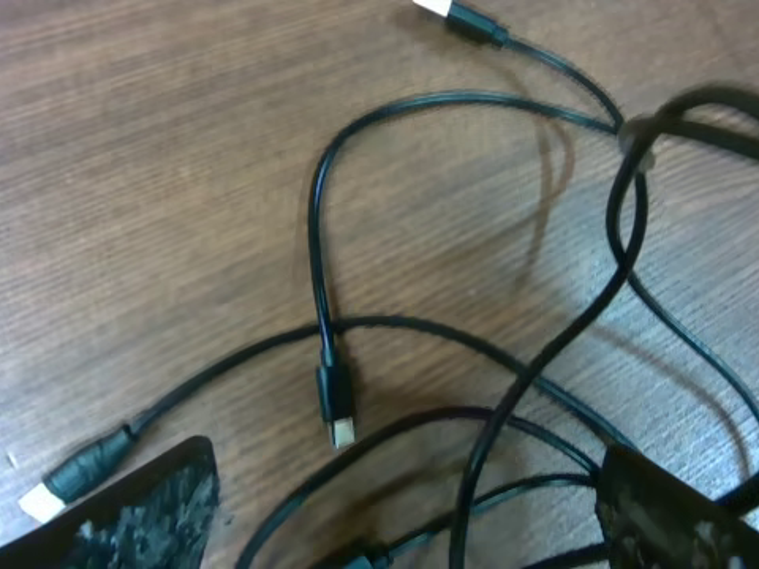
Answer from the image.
(1) Which piece, right or left, would the small plug near column 89, row 467 land in if the picture were sliced top to bottom at a point between the smaller connector near column 331, row 373 and the small plug near column 89, row 467?
Solution: left
(2) Is the smaller connector near column 331, row 373's center x pixel coordinate less than the small plug near column 89, row 467's?
Solution: no
(3) Once the picture is rotated 180 degrees, which would have the larger top-origin y pixel value, the small plug near column 89, row 467 or the smaller connector near column 331, row 373?
Solution: the smaller connector
